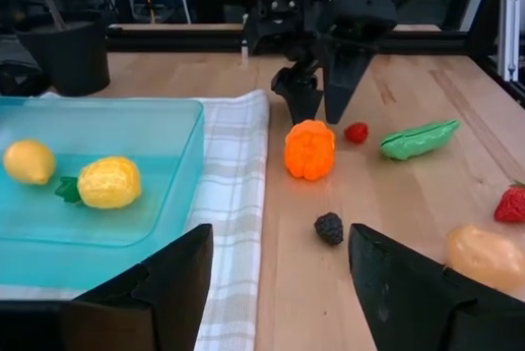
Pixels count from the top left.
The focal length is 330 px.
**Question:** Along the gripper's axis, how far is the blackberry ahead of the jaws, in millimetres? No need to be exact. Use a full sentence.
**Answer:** In the gripper's forward direction, the gap from the tips to the blackberry measures 147 millimetres.

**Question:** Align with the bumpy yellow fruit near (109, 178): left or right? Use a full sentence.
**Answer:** Aligning the TCP with the bumpy yellow fruit near (109, 178) requires a shift to the left.

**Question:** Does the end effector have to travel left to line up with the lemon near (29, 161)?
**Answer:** Yes.

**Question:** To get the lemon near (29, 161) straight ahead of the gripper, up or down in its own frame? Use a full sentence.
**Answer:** In the gripper's frame, pointing straight at the lemon near (29, 161) requires the gripper to move down.

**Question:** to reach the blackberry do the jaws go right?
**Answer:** Yes.

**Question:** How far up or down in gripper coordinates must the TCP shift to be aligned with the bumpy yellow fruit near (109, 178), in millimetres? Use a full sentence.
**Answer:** For the arm to point straight at the bumpy yellow fruit near (109, 178), its up/down shift in the gripper's frame is 36 millimetres down.

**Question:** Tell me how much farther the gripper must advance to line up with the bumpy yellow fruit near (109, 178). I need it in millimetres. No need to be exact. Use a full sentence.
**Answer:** The along-axis distance from the fingertips to the bumpy yellow fruit near (109, 178) works out to 168 millimetres.

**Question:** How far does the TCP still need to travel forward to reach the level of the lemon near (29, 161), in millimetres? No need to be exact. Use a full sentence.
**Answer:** Counting only the direction the gripper points, the lemon near (29, 161) is ahead of the jaw tips by 205 millimetres.

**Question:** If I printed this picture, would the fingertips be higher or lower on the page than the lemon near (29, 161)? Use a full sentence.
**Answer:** The fingertips are lower in the picture.

